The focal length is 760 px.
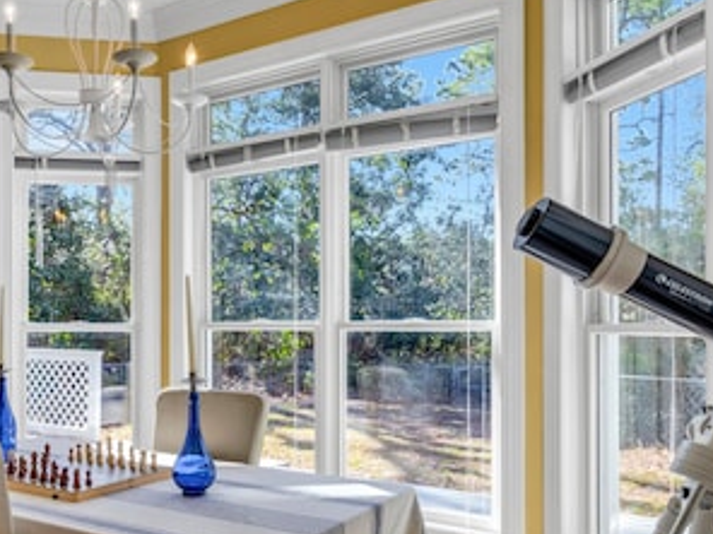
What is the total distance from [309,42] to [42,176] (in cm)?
145

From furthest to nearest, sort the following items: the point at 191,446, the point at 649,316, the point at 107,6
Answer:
the point at 107,6, the point at 649,316, the point at 191,446

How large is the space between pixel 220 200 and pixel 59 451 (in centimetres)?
157

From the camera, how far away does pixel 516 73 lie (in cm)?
284

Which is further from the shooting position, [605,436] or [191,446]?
[605,436]

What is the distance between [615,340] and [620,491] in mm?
487

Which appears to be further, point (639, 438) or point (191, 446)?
point (639, 438)

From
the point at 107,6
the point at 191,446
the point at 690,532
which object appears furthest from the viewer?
the point at 107,6

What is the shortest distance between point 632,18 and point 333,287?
1.42 m

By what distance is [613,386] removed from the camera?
2.59 m

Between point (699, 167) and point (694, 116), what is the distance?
0.47 ft

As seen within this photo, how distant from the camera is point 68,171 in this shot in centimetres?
357

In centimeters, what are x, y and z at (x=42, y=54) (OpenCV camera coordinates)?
(-153, -103, 355)

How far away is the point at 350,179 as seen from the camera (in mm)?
3235

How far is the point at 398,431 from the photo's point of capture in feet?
10.1

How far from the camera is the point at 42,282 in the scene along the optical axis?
3571 millimetres

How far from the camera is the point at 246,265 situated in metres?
3.45

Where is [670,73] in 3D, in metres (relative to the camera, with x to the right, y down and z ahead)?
(0.87, -0.54, 2.36)

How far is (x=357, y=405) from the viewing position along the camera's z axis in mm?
3159

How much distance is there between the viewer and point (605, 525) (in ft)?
8.51

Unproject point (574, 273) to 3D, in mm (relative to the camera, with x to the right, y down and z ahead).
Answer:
(377, 15, 1423)

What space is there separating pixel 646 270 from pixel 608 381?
1298mm
